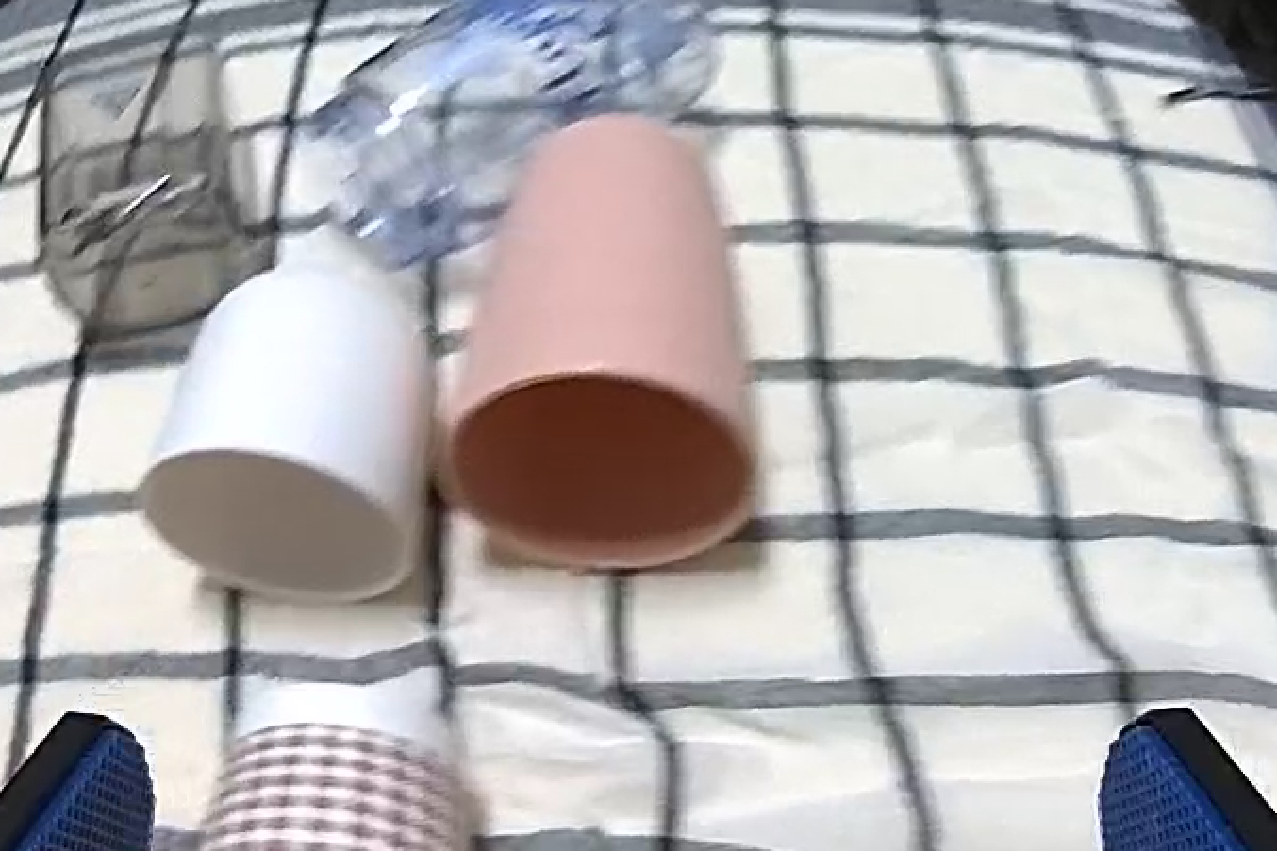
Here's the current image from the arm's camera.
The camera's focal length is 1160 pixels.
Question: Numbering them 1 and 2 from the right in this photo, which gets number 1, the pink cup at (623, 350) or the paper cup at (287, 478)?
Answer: The pink cup

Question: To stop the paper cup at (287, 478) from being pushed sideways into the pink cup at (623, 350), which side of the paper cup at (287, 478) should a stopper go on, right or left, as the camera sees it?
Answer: Right

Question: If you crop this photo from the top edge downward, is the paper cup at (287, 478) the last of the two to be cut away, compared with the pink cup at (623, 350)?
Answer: Yes

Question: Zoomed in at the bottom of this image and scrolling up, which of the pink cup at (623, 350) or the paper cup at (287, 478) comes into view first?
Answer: The paper cup

